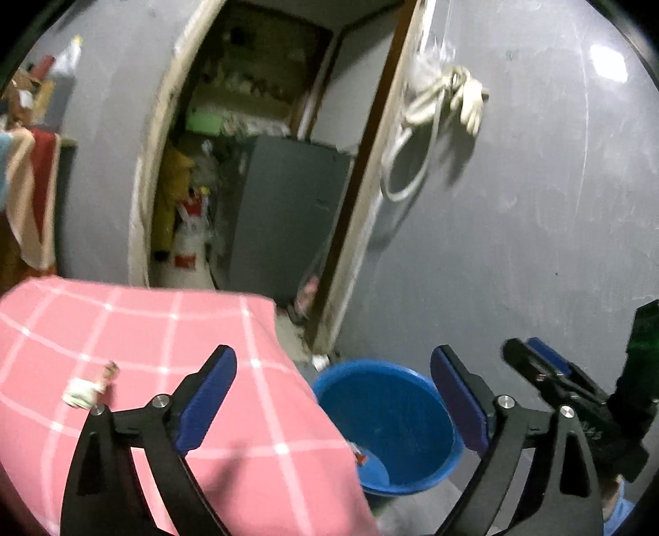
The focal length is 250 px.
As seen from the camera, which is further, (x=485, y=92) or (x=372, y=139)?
(x=372, y=139)

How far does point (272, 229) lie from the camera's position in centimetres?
109.5

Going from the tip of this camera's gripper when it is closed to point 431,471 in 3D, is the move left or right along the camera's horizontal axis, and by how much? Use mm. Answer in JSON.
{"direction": "right", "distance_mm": 173}

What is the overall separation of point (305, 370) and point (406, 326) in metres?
0.442

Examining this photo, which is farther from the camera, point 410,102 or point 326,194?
point 326,194

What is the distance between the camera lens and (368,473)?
46.1 cm

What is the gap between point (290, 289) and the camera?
129.2cm

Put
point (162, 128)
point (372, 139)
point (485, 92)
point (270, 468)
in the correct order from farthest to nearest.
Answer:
point (372, 139)
point (485, 92)
point (162, 128)
point (270, 468)

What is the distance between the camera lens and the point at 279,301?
129.3cm

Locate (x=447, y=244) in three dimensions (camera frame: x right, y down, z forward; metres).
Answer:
(0.360, -0.104, 0.717)

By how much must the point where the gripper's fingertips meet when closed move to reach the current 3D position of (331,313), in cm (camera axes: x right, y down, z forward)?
(0.3, 10.9, 88.3)

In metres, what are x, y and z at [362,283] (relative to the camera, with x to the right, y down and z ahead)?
(0.126, 0.023, 1.006)

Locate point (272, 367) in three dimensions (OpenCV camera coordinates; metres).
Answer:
(-0.065, 0.098, 0.261)

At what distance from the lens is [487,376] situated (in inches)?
22.33

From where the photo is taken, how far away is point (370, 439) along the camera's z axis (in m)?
0.510

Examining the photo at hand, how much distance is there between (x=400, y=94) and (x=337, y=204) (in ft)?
2.101

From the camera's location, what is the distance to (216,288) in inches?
51.98

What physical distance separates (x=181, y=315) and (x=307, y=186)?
923mm

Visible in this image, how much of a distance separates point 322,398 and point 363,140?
86.0 centimetres

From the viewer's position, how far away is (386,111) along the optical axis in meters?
0.739

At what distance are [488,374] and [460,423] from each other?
659mm

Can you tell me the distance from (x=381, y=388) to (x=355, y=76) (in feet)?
5.376

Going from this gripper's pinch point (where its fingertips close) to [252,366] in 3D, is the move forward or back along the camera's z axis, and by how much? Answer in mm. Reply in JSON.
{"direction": "forward", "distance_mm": 122}

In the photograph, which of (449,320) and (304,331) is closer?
(449,320)

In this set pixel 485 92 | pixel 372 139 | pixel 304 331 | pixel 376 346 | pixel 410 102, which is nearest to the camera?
pixel 485 92

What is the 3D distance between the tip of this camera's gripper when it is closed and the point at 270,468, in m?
0.131

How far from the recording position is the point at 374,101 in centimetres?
79.0
